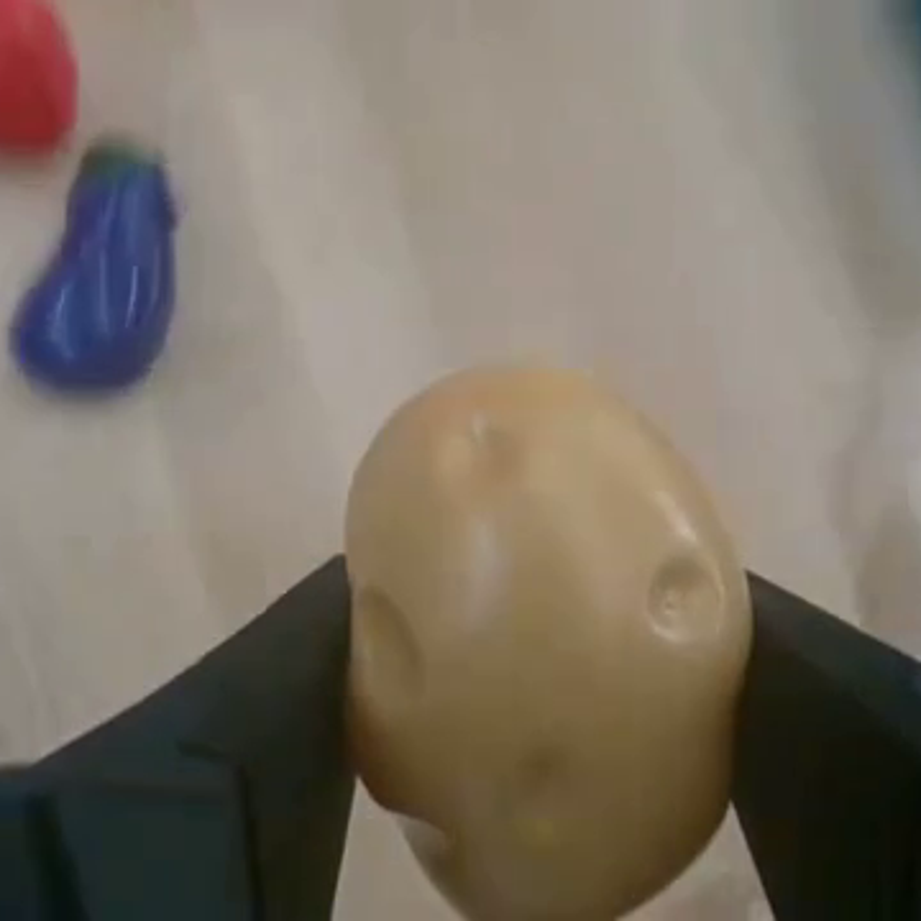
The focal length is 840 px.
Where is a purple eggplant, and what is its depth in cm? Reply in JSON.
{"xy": [98, 305], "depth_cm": 20.6}
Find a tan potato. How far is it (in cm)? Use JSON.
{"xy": [553, 602], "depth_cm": 7.4}
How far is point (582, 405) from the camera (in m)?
0.086
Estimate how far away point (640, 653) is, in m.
0.075
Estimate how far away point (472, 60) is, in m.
0.289
